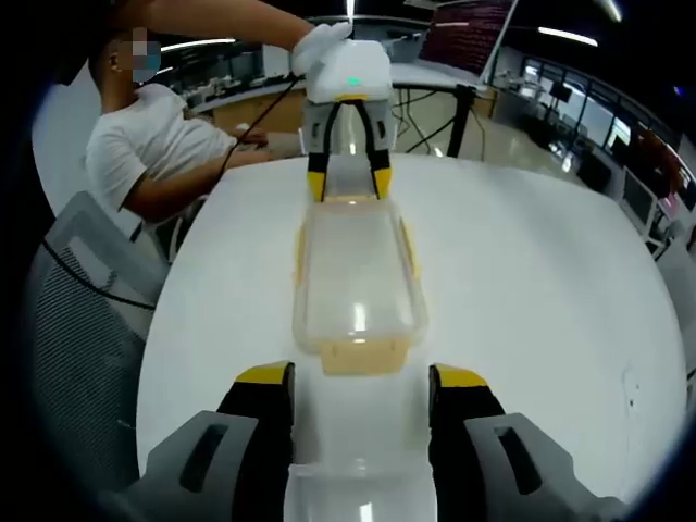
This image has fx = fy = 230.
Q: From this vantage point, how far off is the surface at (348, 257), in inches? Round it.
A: It's roughly 9 in from the lens.
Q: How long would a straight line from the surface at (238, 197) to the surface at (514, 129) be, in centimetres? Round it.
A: About 471 cm, straight-line.
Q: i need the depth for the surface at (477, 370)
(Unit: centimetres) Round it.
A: Roughly 16 cm from the viewpoint.
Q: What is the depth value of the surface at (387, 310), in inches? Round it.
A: Close to 7 in.
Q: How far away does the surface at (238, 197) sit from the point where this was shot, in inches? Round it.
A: The camera is 12 in from the surface at (238, 197).
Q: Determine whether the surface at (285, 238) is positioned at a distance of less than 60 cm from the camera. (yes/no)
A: yes
